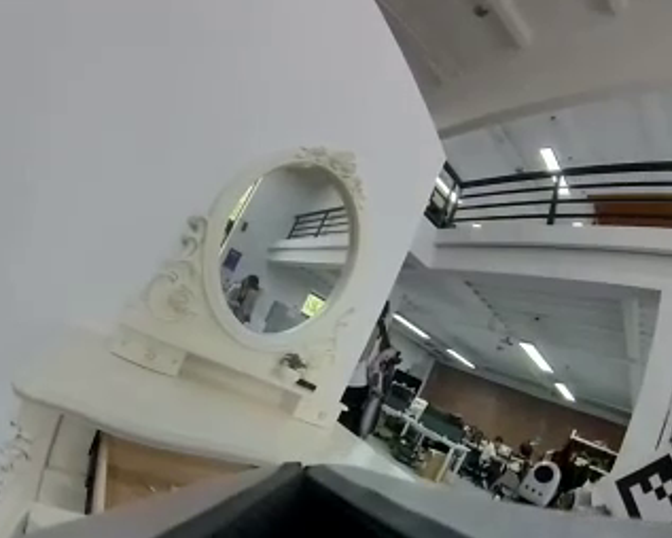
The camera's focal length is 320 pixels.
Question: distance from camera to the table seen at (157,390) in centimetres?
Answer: 58.3 centimetres.

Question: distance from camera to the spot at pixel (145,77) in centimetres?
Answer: 73.5 centimetres.

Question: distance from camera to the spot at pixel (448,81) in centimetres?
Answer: 554.6 centimetres.

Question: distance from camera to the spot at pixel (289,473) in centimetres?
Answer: 8.9 centimetres.

